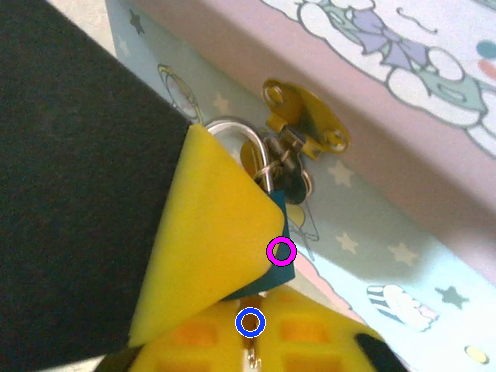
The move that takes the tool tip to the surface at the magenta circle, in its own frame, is 0 inches to the right, 1 inch up and 0 inches back.
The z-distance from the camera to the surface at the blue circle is 3 inches.
